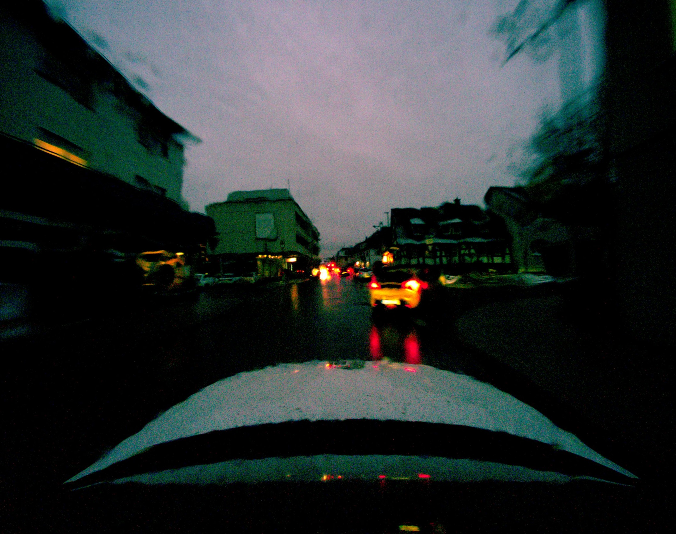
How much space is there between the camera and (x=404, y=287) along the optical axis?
7493 mm

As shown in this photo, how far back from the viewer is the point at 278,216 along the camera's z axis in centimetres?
3636

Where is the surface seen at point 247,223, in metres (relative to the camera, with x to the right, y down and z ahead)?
(-13.80, -5.98, 36.48)

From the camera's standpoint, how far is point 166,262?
1180cm

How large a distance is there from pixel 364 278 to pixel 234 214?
22220 millimetres

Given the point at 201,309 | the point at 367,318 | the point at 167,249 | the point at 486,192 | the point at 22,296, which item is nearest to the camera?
the point at 22,296

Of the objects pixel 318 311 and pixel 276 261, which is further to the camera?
pixel 276 261

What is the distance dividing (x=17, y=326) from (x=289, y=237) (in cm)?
3308

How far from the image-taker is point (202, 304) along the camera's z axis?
1173cm

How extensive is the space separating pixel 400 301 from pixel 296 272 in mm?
38902

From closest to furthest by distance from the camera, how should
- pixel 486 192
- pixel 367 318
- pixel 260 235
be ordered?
pixel 486 192 → pixel 367 318 → pixel 260 235

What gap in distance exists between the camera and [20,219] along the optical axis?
633 centimetres

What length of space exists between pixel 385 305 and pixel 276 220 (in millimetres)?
31580

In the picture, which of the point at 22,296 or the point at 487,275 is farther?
the point at 487,275

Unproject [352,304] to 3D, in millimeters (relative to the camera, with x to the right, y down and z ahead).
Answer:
(404, 1557, 10142)

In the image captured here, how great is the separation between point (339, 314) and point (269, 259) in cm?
3041

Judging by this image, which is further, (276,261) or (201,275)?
(276,261)

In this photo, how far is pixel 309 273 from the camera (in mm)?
45688

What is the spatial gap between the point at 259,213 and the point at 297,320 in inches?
1261

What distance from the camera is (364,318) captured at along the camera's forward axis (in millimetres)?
7630

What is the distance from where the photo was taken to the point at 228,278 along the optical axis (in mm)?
26385

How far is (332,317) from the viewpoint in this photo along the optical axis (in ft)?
25.2

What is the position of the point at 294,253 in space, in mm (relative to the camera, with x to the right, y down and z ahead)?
(-6865, -1724, 36321)
